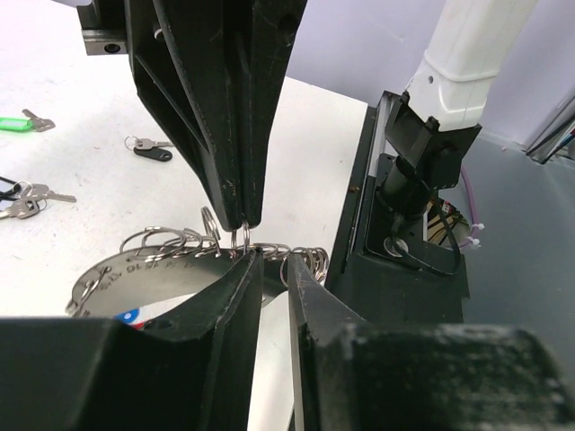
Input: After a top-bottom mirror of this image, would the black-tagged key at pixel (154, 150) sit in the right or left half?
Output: left
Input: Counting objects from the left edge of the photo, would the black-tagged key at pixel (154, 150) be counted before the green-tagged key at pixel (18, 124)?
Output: no
